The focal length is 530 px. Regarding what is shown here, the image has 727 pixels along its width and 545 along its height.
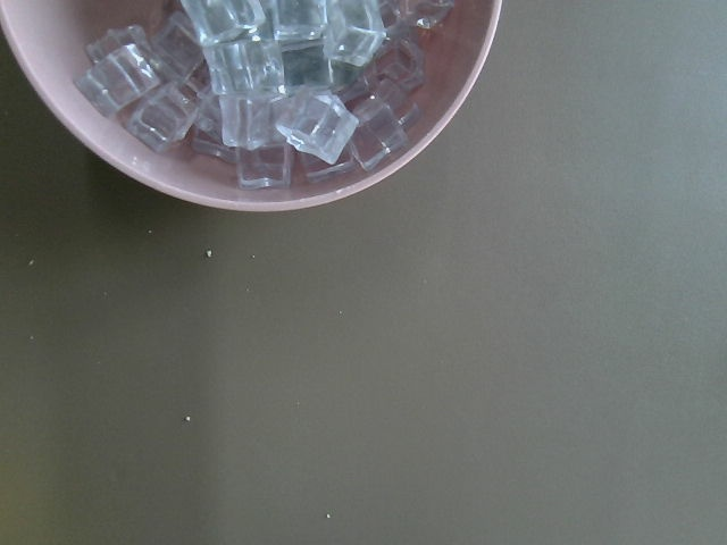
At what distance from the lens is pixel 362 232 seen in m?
0.31

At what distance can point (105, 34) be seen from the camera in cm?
25.2

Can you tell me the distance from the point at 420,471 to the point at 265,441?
0.326 feet

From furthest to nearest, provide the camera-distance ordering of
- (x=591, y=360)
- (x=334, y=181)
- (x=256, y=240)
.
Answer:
(x=591, y=360)
(x=256, y=240)
(x=334, y=181)

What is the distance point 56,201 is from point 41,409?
121 mm

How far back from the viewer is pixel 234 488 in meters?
0.32

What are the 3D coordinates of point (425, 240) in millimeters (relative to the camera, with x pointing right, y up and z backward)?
(37, 19, -317)

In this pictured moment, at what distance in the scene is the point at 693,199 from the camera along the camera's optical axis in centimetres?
33.1

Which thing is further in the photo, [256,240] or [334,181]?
[256,240]

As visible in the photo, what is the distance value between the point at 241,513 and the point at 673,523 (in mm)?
285

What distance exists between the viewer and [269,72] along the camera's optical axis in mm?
220

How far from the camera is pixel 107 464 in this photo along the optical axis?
31.2cm

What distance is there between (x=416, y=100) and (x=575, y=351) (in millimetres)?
188

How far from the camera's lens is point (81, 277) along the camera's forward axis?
30.0 cm

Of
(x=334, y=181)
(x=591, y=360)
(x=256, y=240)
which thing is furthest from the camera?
(x=591, y=360)

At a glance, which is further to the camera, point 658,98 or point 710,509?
point 710,509

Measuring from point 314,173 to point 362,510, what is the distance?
21.4 centimetres

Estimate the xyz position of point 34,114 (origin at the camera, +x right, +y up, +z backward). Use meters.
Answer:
(-0.183, 0.087, -0.290)

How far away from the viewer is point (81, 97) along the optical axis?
0.22 meters

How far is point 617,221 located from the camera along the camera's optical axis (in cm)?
32.8

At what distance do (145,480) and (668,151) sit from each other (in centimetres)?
37.8

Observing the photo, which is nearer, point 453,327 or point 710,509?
point 453,327

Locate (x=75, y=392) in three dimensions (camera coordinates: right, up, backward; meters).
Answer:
(-0.169, -0.071, -0.306)
